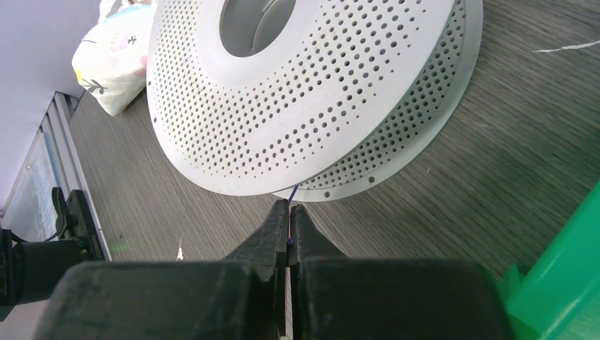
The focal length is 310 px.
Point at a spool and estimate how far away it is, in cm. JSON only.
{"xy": [318, 92], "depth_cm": 12.7}
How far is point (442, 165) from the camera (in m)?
0.158
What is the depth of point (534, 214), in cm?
13.5
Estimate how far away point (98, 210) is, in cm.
37.2
